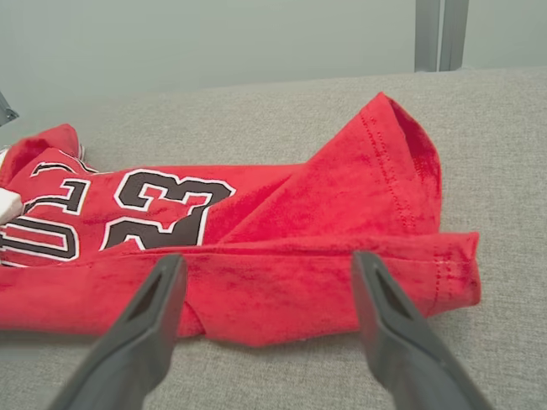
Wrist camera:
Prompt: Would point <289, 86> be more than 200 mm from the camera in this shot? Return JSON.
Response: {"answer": true}

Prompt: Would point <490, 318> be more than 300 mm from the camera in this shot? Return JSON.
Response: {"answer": false}

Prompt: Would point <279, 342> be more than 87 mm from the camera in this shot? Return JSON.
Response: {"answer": true}

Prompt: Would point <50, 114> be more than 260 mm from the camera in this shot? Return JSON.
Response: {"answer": true}

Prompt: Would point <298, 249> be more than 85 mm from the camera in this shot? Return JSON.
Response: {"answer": true}

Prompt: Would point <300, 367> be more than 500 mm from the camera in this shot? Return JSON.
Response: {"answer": false}

